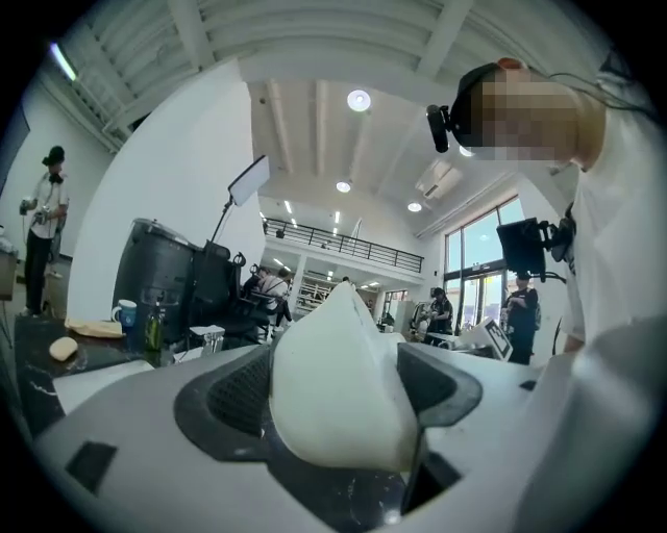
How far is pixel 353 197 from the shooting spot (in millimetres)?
6810

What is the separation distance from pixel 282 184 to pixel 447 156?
21.650ft

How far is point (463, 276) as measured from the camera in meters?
4.614

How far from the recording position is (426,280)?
6.231 metres

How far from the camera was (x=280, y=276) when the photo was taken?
8.842 ft

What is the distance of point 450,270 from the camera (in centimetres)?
535.6

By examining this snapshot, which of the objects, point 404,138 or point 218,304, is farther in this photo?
point 404,138

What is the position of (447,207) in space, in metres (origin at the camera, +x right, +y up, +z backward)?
(4.428, 2.421, -5.195)

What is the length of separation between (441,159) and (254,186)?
551.2cm

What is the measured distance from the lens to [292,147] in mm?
5181

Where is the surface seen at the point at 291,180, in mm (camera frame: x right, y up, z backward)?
(-2015, 4081, -6547)

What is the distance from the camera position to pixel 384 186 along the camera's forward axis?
610.4cm

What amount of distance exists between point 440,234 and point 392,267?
259.7cm

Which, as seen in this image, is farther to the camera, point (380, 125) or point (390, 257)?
point (390, 257)

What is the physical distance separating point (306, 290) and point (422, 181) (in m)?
6.218

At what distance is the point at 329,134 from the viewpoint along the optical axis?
451.9cm

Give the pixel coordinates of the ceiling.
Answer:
[345, 43]

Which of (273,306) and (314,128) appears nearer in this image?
(273,306)
